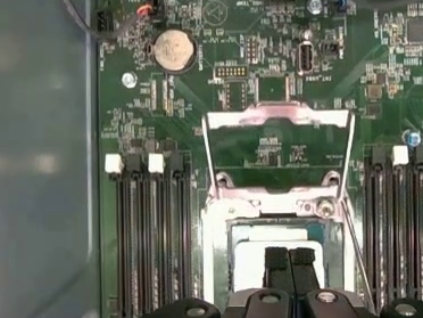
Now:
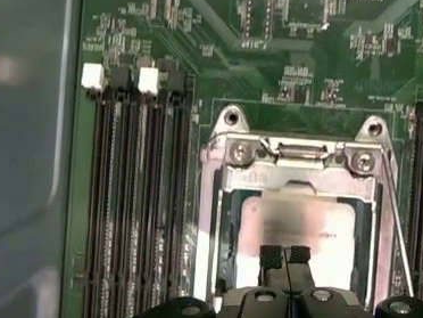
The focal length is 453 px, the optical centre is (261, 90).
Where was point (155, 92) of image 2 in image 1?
[161, 171]
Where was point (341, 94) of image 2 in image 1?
[305, 156]
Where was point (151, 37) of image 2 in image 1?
[154, 124]
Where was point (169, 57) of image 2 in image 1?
[170, 138]
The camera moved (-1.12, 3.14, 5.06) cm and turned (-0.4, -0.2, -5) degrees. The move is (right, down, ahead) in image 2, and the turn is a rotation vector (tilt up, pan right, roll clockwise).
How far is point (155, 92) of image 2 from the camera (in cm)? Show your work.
Same point in image 1: (161, 171)
Lens distortion: small
Corrected for the turn = (161, 171) rotated by (0.4, 0.2, 5) degrees = (156, 159)
Disparity in y = 159 - 92 = 67 px
Pixels from centre = 159 - 90 = 69 px
Depth = (focal length * move down - pixels from centre * move ahead) / disparity = (453 * 3.14 - 69 * 5.06) / 67 = (1422.42 - 349.14) / 67 = 1073.28 / 67 = 16.0 cm
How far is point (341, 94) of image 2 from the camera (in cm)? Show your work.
Same point in image 1: (305, 156)
Lens distortion: small
Corrected for the turn = (305, 156) rotated by (0.4, 0.2, 5) degrees = (301, 156)
Disparity in y = 156 - 94 = 62 px
Pixels from centre = 156 - 90 = 66 px
Depth = (focal length * move down - pixels from centre * move ahead) / disparity = (453 * 3.14 - 66 * 5.06) / 62 = (1422.42 - 333.96) / 62 = 1088.46 / 62 = 17.6 cm
